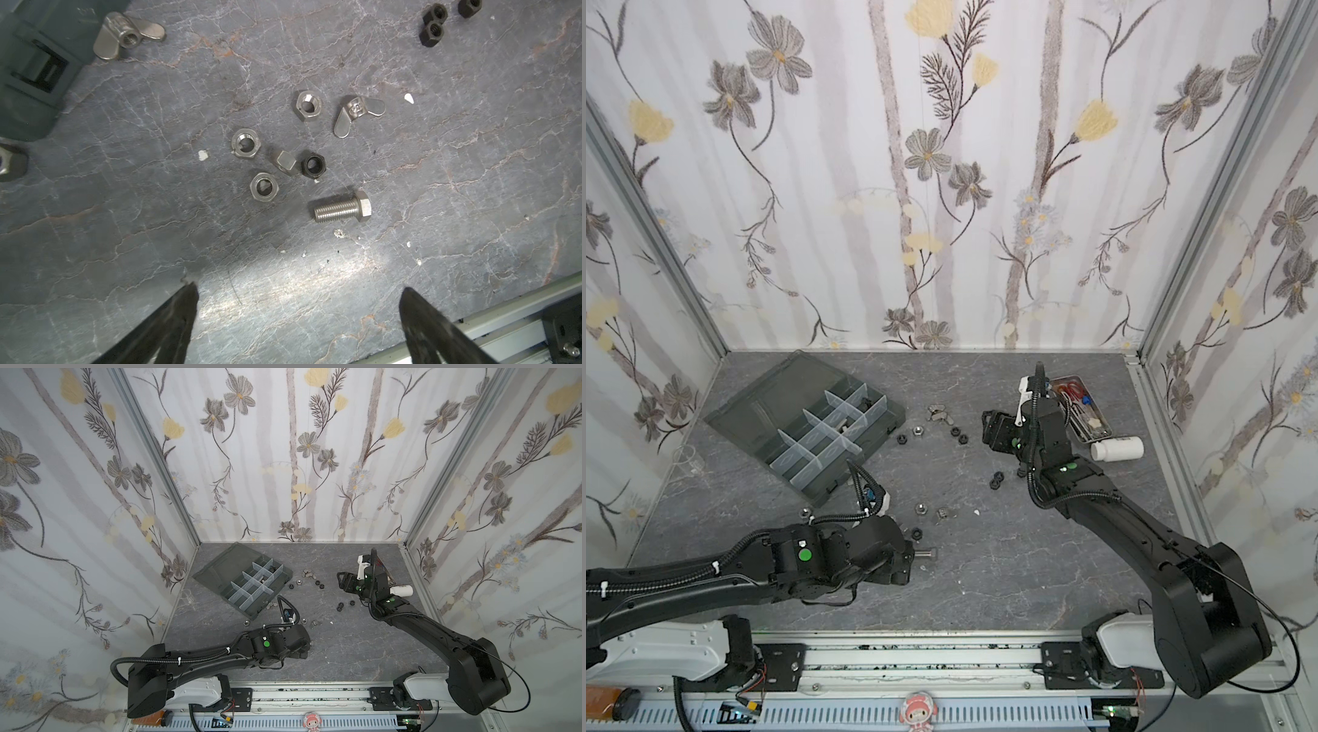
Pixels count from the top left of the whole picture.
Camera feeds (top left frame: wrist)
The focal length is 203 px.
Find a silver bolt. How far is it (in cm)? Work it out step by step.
Position in the image: (343, 207)
Edges: (317, 206), (371, 205)
Apparent span = sqrt((371 - 317)^2 + (206 - 205)^2) = 54 px
True span ≈ 4.7 cm
Depth = focal length * true span / apparent span = 203 * 4.7 / 54 = 17.7 cm
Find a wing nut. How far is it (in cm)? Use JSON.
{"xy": [359, 113], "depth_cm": 19.6}
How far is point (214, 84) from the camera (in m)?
0.187
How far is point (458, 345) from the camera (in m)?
0.062
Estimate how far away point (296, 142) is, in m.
0.197
